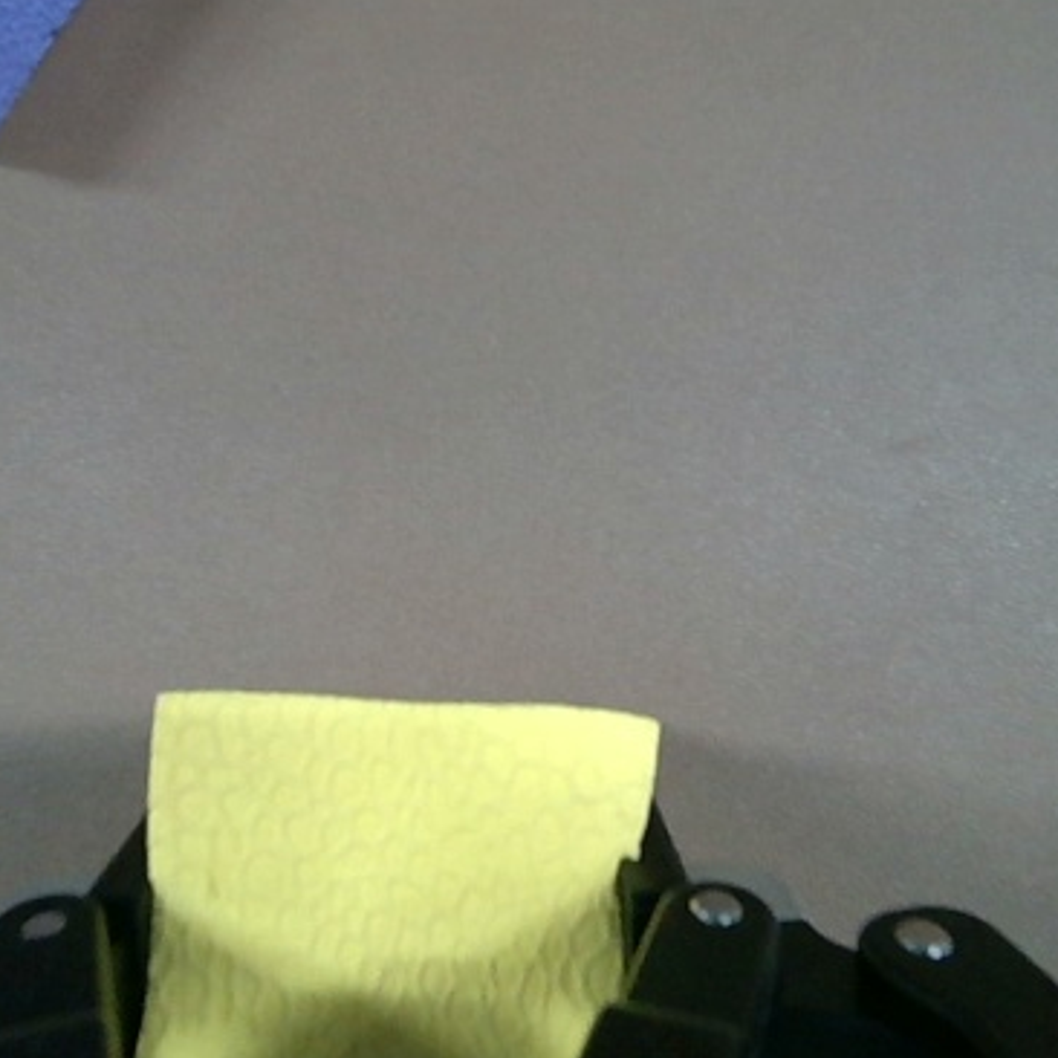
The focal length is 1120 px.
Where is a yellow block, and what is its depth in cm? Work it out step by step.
Location: (383, 874)
Edge pixels: (153, 886), (615, 905)
Span in pixels = √((615 − 153)² + (905 − 886)²) = 462 px
Physical span ≈ 5.0 cm
Distance from the camera = focal length × physical span ÷ span in pixels = 1120 × 5.0 ÷ 462 = 12.1 cm
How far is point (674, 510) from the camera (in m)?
0.204
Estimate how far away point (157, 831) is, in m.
0.122
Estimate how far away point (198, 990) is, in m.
0.117
